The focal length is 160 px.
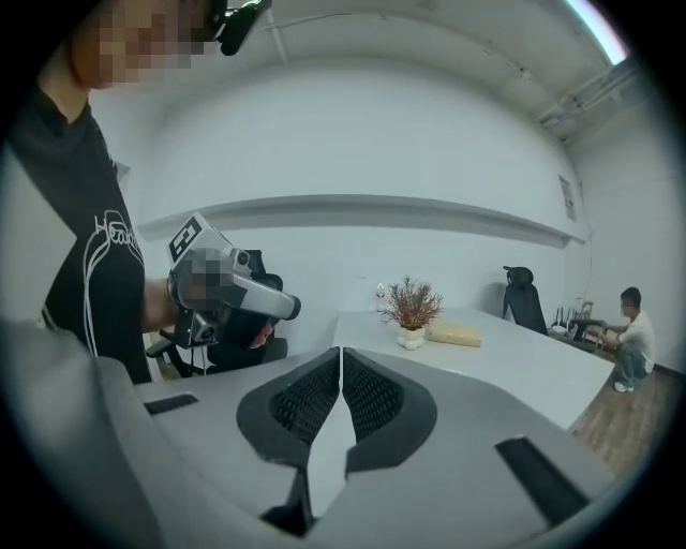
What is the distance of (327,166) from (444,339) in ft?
3.597

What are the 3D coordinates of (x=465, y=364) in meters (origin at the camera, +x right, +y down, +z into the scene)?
(0.406, 0.309, 0.419)

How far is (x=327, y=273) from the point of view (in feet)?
3.474

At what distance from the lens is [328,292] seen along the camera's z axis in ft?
3.494

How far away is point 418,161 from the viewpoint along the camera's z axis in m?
0.865

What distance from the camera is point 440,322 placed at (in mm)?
688

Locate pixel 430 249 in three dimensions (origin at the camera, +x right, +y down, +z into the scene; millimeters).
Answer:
(603, -153, 1042)

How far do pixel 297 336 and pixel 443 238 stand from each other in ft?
4.106

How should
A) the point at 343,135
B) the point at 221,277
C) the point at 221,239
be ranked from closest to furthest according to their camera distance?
the point at 221,277 < the point at 221,239 < the point at 343,135

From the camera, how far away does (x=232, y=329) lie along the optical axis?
0.179m

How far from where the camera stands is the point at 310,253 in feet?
3.458

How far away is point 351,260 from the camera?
105.2cm

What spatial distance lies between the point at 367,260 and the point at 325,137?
0.857 meters

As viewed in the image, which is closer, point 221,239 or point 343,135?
point 221,239

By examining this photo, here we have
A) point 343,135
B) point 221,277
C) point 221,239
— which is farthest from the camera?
point 343,135

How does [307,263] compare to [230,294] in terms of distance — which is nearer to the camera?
[230,294]

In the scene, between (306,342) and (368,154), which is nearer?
(368,154)

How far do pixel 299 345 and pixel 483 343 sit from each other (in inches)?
43.22

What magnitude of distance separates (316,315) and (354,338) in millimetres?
459

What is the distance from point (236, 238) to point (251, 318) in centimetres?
115.3

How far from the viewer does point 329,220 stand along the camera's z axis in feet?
3.416

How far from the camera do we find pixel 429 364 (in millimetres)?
455

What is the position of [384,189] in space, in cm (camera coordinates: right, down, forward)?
(24.0, -48.4, 88.0)
